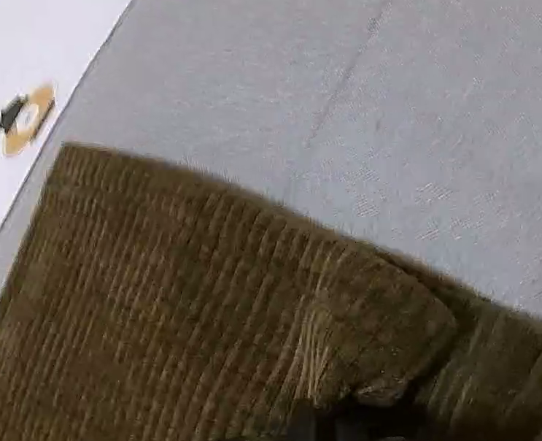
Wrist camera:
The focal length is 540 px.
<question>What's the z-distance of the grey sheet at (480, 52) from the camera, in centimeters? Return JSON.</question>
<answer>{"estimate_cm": 20.9}</answer>
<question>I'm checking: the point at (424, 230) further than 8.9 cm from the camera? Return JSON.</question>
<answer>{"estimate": true}</answer>
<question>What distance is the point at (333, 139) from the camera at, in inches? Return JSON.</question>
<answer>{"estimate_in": 8.9}</answer>
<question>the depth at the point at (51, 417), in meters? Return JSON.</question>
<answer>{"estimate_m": 0.200}</answer>
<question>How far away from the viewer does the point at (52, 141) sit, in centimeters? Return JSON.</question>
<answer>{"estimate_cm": 33.4}</answer>
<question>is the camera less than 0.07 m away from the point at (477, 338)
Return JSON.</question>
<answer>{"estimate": false}</answer>
